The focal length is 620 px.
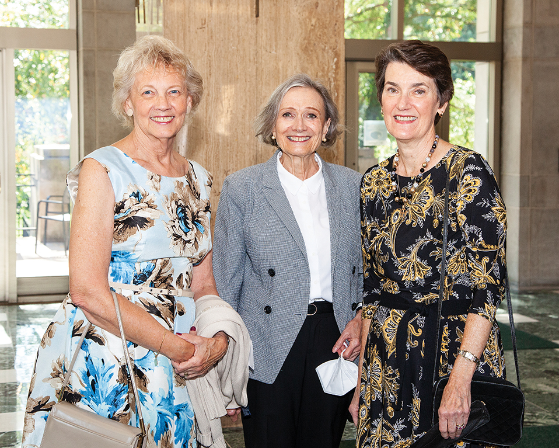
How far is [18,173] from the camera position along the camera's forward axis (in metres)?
7.76

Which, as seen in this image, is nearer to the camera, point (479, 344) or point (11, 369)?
point (479, 344)

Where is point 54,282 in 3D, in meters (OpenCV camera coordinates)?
(-2.91, 0.76, 7.96)

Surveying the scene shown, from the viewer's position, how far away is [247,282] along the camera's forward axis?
246 centimetres

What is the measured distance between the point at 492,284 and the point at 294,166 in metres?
0.99

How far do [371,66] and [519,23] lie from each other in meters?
2.07

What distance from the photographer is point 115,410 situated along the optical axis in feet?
6.28

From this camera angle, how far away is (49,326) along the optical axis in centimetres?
193

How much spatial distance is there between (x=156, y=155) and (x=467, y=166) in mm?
1024

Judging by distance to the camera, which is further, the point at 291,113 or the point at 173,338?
the point at 291,113

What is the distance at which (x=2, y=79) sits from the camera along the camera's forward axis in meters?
7.49

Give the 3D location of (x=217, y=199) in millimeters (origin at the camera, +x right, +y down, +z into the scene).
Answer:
(-370, -147, 3697)

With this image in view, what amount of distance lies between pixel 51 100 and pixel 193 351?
6653mm

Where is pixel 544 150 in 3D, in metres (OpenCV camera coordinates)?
(3.60, -0.99, 8.36)

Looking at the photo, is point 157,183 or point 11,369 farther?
point 11,369

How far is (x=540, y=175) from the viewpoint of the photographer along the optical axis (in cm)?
835

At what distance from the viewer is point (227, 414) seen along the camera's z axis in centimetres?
233

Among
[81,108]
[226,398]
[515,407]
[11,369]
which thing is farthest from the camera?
[81,108]

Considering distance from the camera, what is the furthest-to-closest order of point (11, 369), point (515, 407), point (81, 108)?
point (81, 108), point (11, 369), point (515, 407)

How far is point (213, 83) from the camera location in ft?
11.9

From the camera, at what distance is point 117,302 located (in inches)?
72.8

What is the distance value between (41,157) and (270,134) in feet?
19.8

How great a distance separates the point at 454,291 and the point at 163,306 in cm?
93
